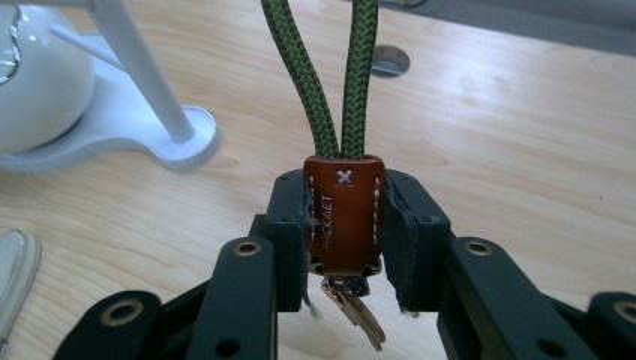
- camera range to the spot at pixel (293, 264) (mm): 77
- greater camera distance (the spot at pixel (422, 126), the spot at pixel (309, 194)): spot at pixel (422, 126)
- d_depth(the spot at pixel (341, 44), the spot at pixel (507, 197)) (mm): 95
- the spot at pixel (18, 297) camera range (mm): 227
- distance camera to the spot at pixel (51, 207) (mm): 262
